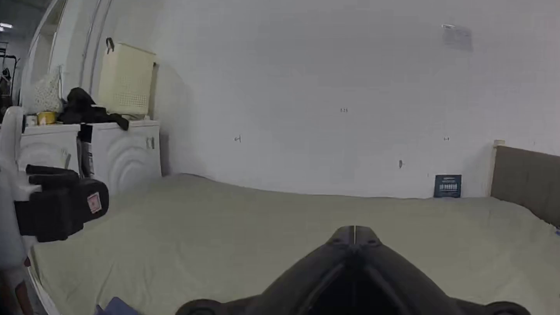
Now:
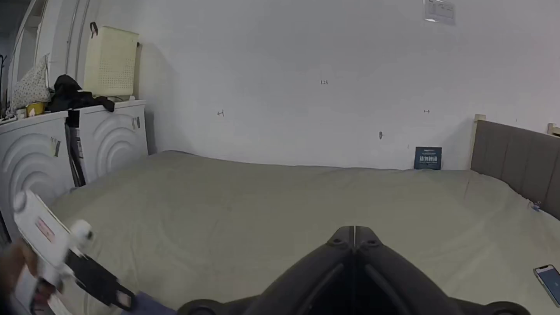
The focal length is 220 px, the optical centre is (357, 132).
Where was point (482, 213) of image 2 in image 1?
[506, 241]
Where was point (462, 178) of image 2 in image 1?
[483, 205]
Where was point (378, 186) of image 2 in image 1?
[399, 216]
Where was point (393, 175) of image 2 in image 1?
[414, 204]
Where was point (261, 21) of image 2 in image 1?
[279, 47]
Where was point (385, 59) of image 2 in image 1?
[404, 87]
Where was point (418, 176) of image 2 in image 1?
[439, 205]
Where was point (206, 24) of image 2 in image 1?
[224, 48]
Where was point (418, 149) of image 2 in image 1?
[438, 177]
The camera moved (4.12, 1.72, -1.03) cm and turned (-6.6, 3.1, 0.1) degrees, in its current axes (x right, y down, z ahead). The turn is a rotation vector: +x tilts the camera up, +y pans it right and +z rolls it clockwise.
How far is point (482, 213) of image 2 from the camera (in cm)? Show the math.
In image 1: (506, 241)
Lens distortion: too large to triangulate
Depth by eye: about 67.0 cm
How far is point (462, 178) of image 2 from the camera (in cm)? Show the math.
In image 1: (483, 205)
Lens distortion: too large to triangulate
Depth by eye: about 105.2 cm
